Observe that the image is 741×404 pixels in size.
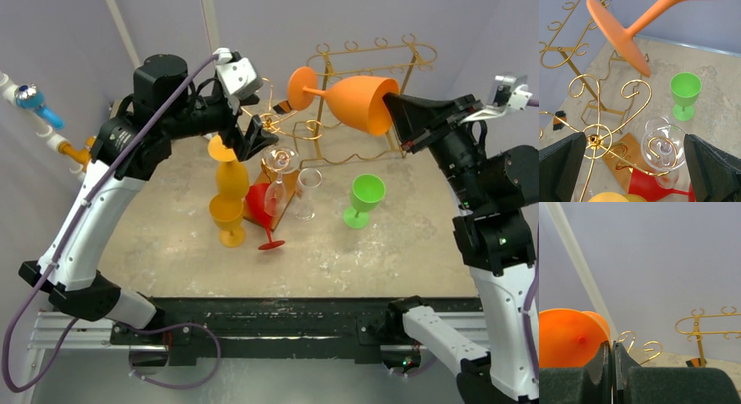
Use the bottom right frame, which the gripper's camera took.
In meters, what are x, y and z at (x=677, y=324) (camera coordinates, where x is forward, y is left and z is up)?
(0.794, -0.154, -0.093)

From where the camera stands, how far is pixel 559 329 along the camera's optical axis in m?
0.15

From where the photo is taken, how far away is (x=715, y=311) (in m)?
0.69

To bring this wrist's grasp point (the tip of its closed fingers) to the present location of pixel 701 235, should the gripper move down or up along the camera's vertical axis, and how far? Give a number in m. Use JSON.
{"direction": "up", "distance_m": 0.231}

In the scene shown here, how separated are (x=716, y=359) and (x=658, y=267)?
44.8 cm

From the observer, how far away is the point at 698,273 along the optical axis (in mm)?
647

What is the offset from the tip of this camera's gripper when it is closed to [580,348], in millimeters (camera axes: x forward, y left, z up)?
(6, 29, -11)

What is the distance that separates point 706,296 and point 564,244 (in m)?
0.50

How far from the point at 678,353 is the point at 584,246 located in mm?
652

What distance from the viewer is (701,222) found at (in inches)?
22.21

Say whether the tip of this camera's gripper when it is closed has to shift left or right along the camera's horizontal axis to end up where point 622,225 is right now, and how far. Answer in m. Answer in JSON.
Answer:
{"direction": "left", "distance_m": 0.046}

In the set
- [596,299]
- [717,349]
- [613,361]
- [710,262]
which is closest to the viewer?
[613,361]

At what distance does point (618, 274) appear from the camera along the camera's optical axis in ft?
2.65

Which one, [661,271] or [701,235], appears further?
[661,271]

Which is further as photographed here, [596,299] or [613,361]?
[596,299]

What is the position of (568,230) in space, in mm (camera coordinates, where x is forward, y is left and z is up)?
(457, 186, 189)

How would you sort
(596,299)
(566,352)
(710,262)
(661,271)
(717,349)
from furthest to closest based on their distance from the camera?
(717,349) → (661,271) → (710,262) → (596,299) → (566,352)

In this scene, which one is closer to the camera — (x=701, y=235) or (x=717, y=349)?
(x=701, y=235)

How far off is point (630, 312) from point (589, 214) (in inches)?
18.25

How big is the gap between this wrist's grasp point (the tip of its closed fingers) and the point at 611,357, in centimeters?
4.6

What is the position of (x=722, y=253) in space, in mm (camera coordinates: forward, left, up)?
(581, -243, 148)

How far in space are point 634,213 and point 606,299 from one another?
1.424 feet

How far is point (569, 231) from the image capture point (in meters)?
0.46

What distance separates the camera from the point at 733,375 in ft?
2.33

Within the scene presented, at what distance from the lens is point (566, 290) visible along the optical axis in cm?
96.5

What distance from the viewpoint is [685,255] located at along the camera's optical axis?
634 mm

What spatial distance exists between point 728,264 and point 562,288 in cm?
77.0
